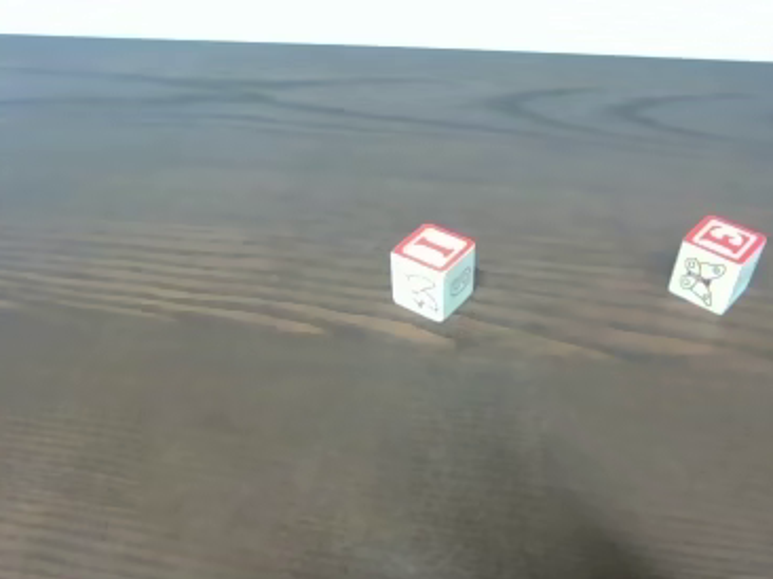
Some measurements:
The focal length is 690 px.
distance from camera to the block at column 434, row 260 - 314mm
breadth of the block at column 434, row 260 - 39mm
